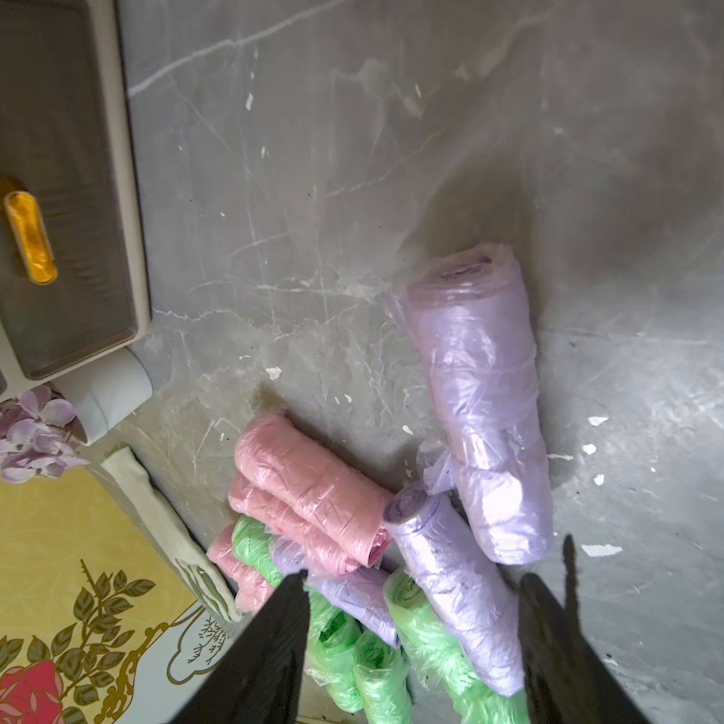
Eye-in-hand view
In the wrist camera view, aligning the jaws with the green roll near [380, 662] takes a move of two centimetres to the left and twenty-four centimetres down.
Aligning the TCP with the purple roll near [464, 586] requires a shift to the right.
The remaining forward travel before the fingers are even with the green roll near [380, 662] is twelve centimetres.
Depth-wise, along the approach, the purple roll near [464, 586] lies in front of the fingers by six centimetres.
